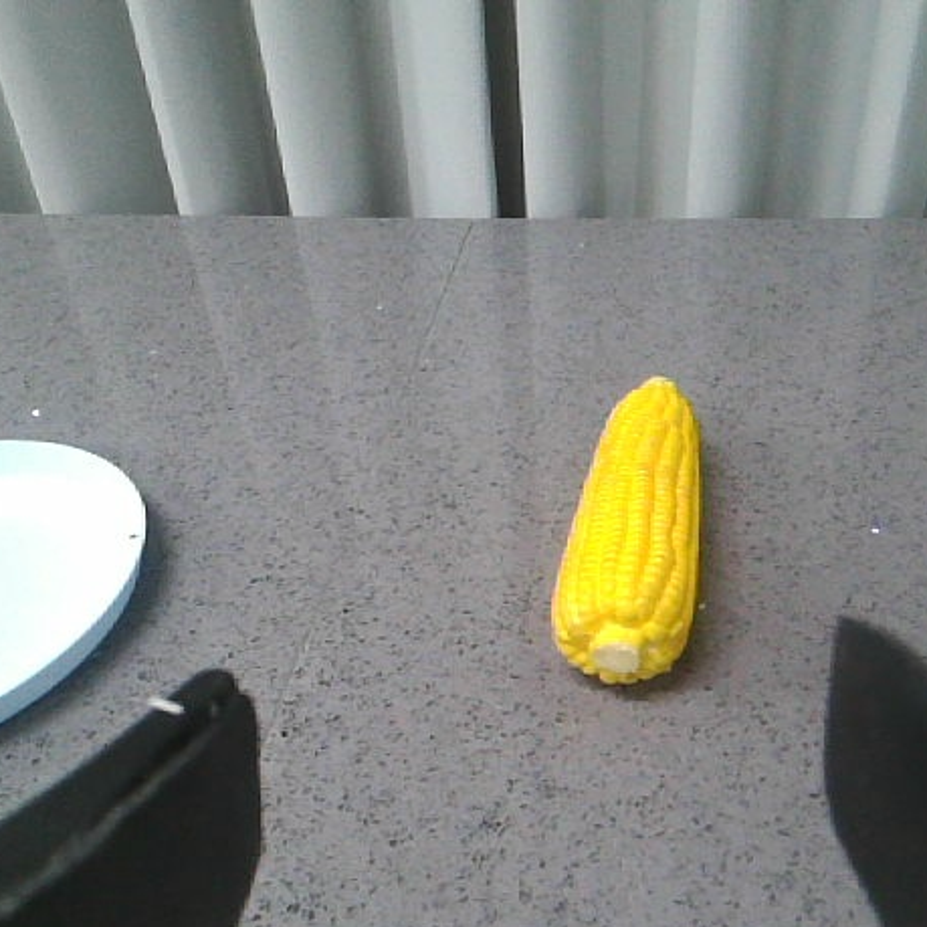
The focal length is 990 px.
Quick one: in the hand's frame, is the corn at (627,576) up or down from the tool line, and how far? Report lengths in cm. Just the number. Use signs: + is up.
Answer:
-8.8
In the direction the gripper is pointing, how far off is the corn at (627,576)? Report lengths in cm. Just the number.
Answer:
21.3
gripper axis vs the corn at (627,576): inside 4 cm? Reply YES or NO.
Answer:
NO.
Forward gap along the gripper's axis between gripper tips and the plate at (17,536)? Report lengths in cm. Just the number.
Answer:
30.4
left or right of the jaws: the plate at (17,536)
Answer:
left
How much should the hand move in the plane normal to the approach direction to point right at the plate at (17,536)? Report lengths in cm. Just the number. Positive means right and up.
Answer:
[-23.1, -11.5]
